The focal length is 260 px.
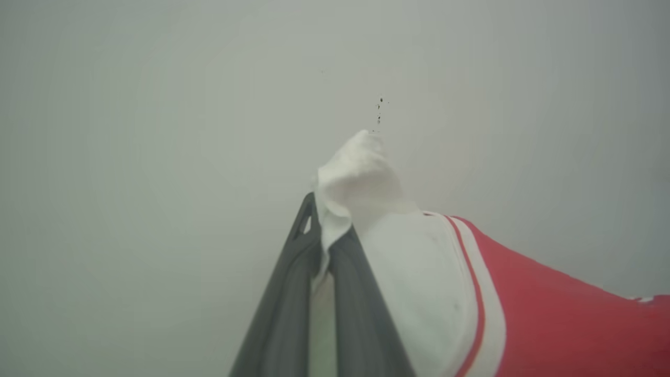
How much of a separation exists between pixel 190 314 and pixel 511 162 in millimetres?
594

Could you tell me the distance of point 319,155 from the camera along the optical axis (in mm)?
398

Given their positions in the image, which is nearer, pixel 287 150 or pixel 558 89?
pixel 287 150

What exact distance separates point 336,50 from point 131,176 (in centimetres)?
36.1

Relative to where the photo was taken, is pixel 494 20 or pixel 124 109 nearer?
pixel 124 109

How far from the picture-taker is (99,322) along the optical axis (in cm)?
36.6

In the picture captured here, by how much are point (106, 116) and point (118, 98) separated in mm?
30

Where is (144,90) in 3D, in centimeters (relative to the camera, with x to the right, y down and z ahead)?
(-26.0, -12.5, 34.4)

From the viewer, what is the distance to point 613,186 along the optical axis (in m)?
0.51

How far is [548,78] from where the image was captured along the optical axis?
44.6 centimetres

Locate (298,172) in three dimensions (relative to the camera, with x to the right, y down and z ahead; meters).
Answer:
(-0.053, -0.012, 0.383)

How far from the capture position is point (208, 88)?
14.20 inches

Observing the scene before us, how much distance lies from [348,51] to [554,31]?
37.9 cm

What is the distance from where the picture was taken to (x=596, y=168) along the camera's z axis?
1.703 ft

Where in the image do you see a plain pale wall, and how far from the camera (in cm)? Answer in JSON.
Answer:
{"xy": [131, 131], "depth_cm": 34.7}

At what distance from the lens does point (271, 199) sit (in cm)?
38.0

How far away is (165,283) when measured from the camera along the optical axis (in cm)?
37.1
